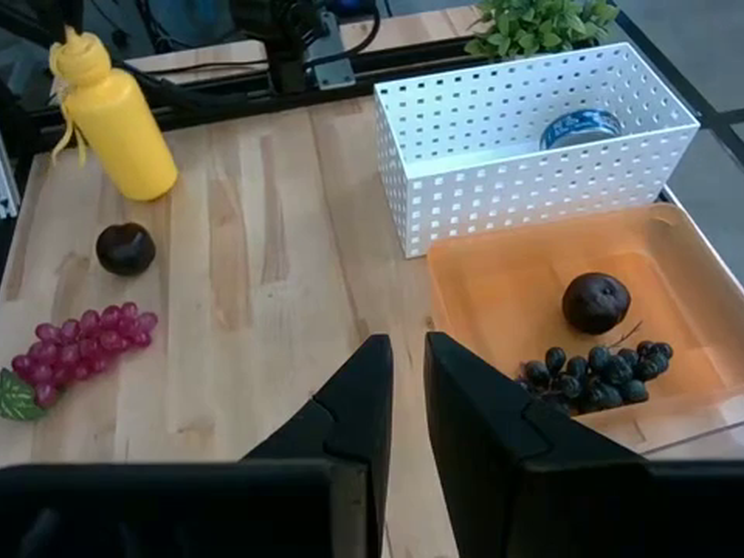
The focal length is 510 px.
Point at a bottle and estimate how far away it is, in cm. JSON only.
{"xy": [101, 99], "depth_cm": 48.9}
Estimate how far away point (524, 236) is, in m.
0.489
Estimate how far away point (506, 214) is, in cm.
51.2
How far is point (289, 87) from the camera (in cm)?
68.2
